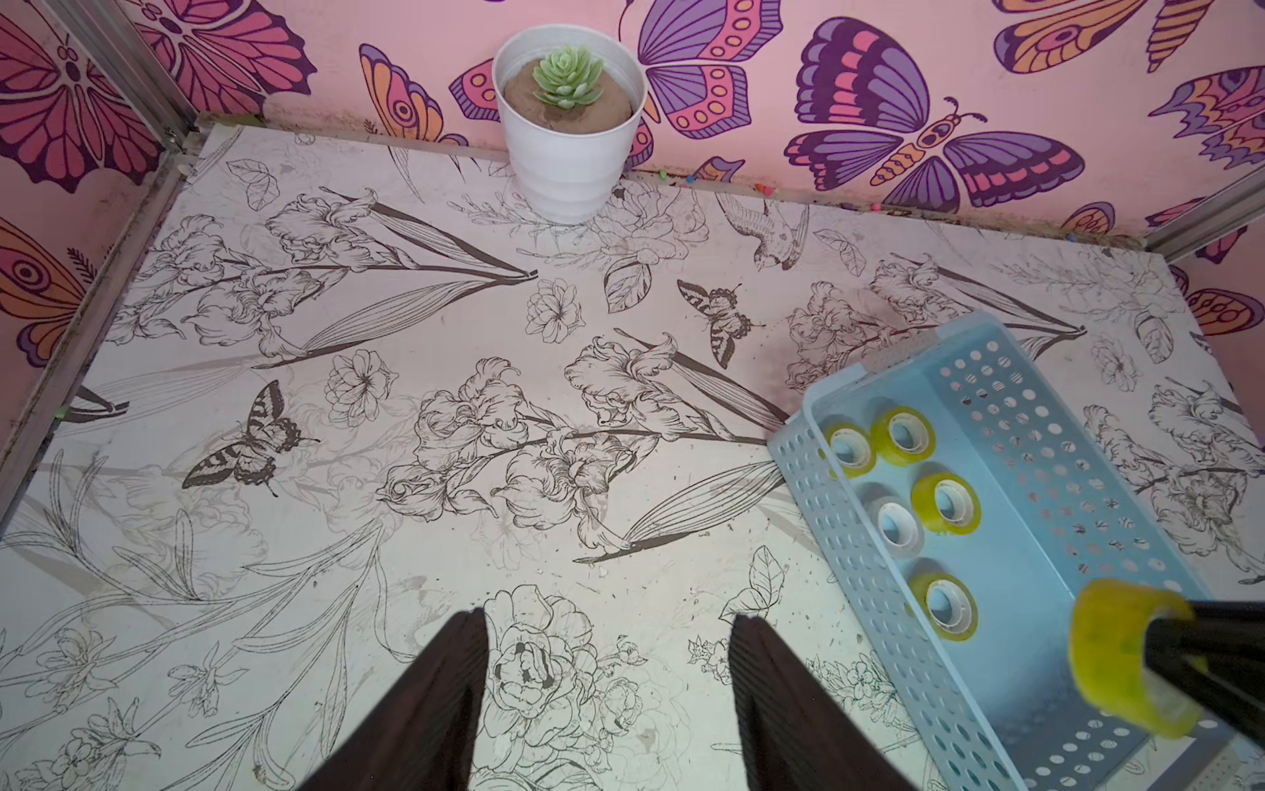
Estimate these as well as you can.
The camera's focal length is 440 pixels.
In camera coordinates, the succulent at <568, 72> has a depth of 364 millimetres.
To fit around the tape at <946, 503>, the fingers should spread 56 millimetres.
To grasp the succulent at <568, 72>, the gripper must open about 53 millimetres.
